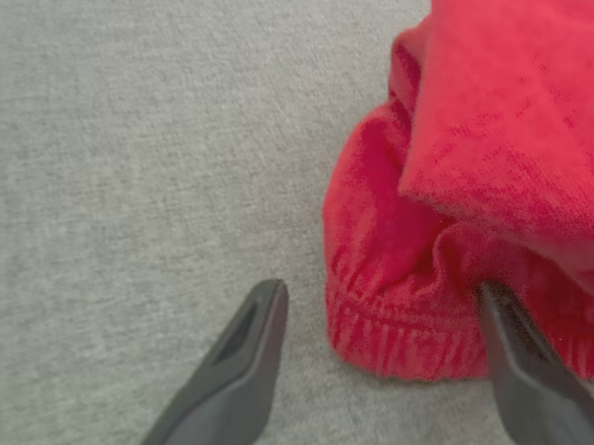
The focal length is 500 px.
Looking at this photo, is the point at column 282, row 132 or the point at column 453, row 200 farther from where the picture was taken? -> the point at column 282, row 132
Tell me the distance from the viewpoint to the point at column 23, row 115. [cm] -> 16.5cm
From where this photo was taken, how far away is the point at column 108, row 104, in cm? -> 16.9cm
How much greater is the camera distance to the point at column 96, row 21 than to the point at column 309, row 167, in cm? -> 4.9cm
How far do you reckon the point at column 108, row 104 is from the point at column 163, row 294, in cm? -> 7.4cm
